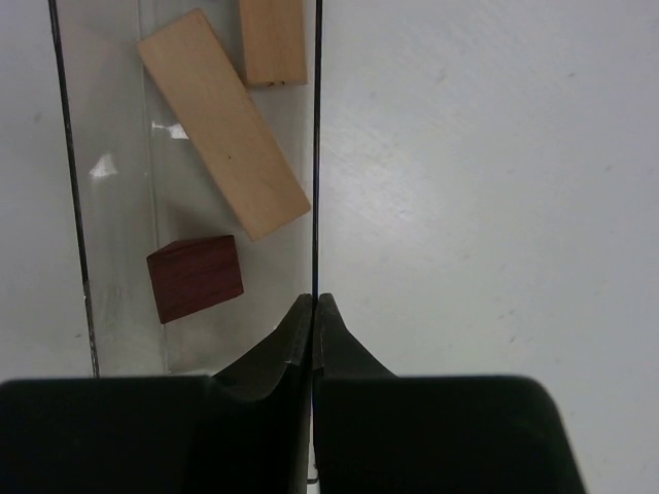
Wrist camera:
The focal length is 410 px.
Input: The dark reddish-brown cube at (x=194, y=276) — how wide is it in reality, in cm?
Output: Roughly 3.6 centimetres
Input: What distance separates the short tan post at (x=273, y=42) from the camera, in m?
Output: Roughly 0.159 metres
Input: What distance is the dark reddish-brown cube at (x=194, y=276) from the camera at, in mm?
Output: Roughly 174 millimetres
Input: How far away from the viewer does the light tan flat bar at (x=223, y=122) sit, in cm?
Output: Roughly 15.9 centimetres
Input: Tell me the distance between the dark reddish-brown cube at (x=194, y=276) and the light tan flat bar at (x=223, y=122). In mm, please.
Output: Roughly 65 millimetres
